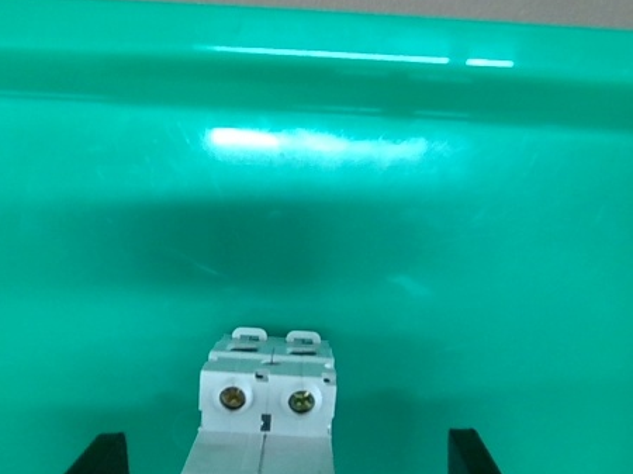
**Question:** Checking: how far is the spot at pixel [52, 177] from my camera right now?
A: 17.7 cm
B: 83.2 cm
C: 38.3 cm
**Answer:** A: 17.7 cm

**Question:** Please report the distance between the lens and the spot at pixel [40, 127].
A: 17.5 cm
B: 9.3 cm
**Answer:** A: 17.5 cm

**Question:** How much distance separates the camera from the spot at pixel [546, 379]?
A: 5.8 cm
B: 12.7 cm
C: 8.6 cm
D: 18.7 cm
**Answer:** D: 18.7 cm

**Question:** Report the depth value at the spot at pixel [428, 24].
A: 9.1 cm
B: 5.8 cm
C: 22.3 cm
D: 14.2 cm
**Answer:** D: 14.2 cm

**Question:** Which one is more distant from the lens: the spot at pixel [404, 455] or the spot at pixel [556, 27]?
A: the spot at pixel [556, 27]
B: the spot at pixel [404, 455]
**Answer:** B: the spot at pixel [404, 455]

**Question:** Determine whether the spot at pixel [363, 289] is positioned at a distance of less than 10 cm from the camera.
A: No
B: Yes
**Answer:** A: No

